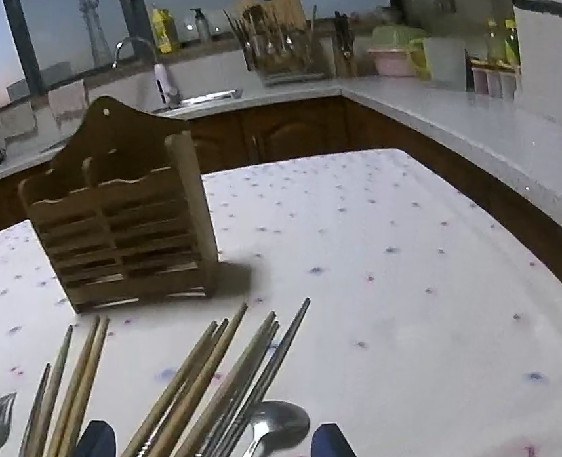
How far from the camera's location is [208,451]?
190 millimetres

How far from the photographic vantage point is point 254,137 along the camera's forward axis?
1.38 m

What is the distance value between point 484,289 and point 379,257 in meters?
0.10

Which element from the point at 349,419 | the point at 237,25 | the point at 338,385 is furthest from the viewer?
the point at 237,25

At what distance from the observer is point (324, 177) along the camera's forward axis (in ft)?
1.90

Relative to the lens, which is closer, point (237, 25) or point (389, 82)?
point (389, 82)

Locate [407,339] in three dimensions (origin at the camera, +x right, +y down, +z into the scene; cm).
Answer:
(8.6, 6.9, 25.3)

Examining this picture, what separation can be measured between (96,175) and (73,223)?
4.7 cm

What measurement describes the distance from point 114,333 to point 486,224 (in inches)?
14.52

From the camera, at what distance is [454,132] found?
56.0 cm

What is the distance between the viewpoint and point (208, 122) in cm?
134.8

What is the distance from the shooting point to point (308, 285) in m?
0.33

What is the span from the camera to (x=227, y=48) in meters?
1.72

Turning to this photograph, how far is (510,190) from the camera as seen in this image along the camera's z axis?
43.4cm

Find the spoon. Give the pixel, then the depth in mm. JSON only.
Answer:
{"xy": [261, 438], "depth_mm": 195}

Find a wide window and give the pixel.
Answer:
(97, 19)

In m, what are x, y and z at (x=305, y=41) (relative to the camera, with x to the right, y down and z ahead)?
(0.127, -0.790, 1.570)

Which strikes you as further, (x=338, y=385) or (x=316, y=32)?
(x=316, y=32)

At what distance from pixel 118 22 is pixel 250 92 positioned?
0.88 m
